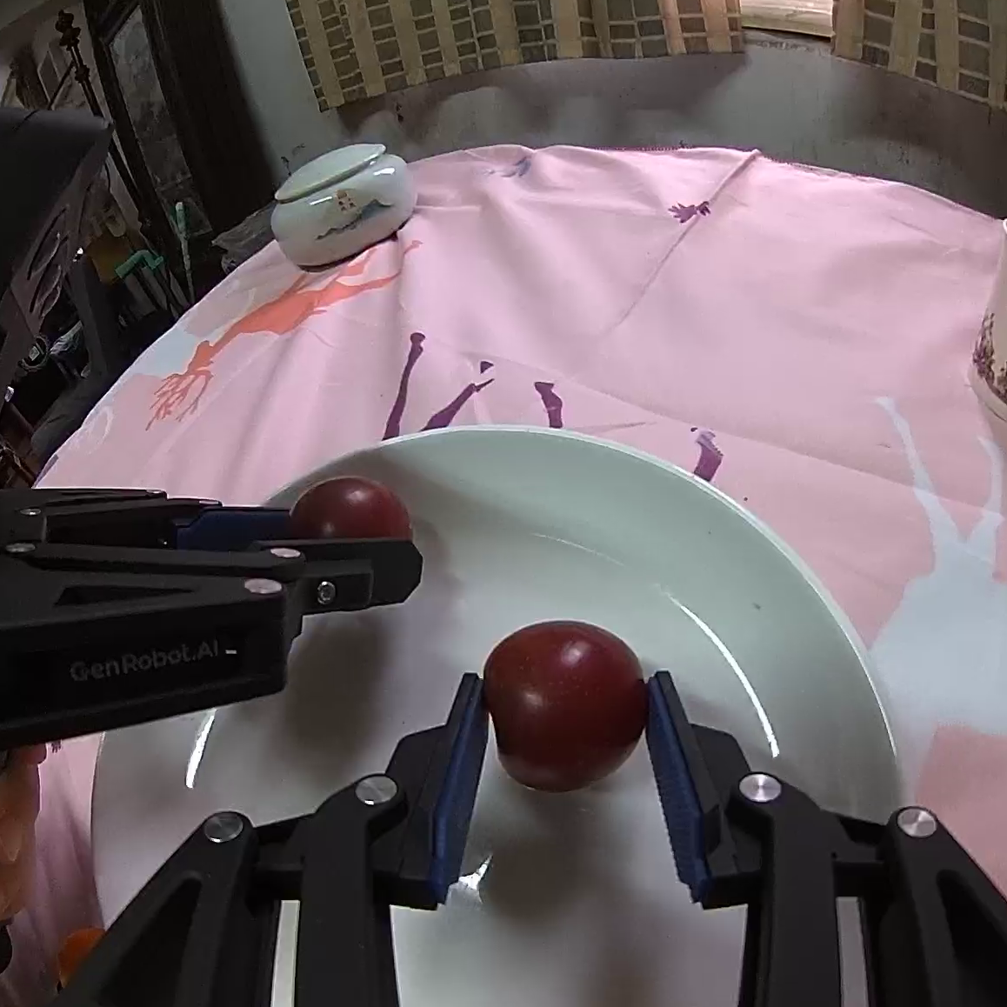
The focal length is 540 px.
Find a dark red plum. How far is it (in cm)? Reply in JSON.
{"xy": [562, 711], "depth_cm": 11.0}
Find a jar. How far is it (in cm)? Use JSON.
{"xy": [341, 203], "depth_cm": 33.9}
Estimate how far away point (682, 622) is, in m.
0.151
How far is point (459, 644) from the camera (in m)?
0.166
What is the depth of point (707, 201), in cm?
31.0
